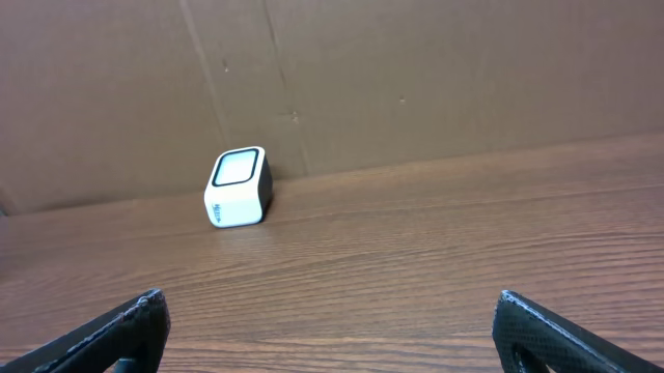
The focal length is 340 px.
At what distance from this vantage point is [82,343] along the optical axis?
0.064 m

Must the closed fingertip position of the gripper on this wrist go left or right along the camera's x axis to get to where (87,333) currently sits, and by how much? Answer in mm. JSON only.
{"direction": "left", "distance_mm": 49}

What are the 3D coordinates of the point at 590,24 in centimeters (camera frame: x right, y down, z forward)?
(38.4, -23.6, 48.9)

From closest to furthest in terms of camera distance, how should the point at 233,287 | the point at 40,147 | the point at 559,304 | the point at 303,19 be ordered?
the point at 559,304 → the point at 233,287 → the point at 303,19 → the point at 40,147

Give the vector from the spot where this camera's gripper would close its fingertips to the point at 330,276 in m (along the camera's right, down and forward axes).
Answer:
(0.002, 0.070, 0.293)

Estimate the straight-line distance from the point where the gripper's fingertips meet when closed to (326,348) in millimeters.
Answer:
236

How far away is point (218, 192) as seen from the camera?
1.722ft

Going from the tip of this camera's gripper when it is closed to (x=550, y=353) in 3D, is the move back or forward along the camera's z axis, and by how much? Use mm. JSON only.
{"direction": "back", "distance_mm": 24}

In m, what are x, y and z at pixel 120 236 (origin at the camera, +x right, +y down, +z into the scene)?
(-0.368, 0.092, 0.591)

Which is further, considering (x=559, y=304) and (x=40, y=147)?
(x=40, y=147)

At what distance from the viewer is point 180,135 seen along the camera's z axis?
2.207 feet

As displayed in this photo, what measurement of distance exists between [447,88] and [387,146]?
14.0 cm

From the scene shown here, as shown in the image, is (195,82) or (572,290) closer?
(572,290)

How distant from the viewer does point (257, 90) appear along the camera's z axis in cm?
60.8

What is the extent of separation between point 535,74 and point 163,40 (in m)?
0.629

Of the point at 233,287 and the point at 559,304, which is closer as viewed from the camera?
the point at 559,304

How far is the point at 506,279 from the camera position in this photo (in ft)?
1.085

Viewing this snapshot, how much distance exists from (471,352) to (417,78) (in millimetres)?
426

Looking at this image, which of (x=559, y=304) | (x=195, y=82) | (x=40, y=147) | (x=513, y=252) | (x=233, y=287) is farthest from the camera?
(x=40, y=147)

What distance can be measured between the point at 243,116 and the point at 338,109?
182mm

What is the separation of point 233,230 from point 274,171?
7.09 inches

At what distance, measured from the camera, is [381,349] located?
29.0 cm

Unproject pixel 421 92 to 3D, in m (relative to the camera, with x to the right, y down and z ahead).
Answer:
(0.156, -0.156, 0.566)

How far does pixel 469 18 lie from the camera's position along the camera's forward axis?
1.666 ft

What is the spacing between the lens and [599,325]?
268 mm

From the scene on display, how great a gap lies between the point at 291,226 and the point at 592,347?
45.6cm

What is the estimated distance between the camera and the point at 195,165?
69.8 centimetres
